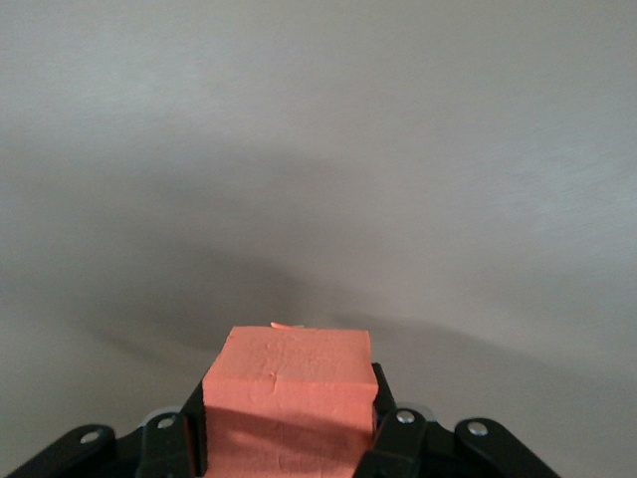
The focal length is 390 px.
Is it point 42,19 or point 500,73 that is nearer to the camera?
point 500,73

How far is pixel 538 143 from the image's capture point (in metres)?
0.218

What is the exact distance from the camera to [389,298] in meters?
0.247

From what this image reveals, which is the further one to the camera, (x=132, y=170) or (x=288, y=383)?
(x=132, y=170)

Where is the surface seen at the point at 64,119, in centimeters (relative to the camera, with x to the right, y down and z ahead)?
(-18.2, -8.6, 27.1)

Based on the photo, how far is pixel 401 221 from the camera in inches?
9.40

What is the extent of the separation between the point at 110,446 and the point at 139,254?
0.191m

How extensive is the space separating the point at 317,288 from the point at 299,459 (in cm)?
13.1

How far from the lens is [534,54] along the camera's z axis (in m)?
0.212

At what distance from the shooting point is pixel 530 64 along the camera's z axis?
21.3 cm

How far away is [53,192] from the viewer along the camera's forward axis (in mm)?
281

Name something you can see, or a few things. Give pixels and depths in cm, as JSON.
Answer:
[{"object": "orange block", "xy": [289, 399], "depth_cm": 12.9}]

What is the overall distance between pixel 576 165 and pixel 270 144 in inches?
7.13

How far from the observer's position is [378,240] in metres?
0.243

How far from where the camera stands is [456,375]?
0.807 feet

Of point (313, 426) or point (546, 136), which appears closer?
point (313, 426)

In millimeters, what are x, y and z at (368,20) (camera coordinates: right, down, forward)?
(28, -129, 224)

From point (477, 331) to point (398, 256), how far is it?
2.66 inches
